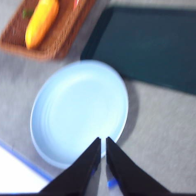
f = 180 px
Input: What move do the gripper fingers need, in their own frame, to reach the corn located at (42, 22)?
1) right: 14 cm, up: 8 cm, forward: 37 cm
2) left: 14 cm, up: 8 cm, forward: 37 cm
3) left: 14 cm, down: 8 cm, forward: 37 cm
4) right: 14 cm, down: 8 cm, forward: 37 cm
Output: 2)
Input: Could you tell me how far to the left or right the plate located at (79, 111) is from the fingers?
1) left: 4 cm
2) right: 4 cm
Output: 1)
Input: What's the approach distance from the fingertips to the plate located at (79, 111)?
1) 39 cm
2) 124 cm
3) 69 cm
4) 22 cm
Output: 4)
